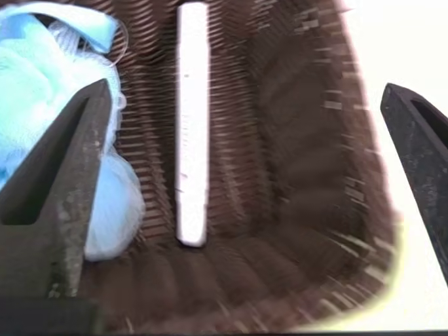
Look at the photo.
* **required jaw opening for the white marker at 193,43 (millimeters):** 19
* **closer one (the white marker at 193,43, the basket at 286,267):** basket
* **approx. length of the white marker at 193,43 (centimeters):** 14.9
